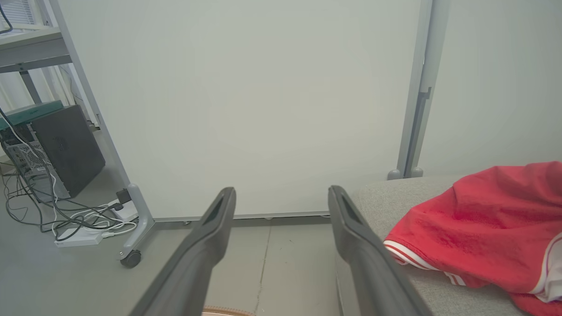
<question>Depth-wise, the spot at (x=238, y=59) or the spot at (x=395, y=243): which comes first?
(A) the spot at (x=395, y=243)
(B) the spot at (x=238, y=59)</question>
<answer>(A)</answer>
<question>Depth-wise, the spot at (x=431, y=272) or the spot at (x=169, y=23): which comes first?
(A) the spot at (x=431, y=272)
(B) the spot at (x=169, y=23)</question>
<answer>(A)</answer>
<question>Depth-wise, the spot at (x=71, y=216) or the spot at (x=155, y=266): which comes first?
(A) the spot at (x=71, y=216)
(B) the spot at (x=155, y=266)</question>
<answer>(B)</answer>
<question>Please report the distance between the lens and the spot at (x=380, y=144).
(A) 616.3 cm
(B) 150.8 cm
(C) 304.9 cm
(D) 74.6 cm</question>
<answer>(D)</answer>
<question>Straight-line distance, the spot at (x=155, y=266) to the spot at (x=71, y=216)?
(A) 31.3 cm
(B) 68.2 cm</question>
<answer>(B)</answer>
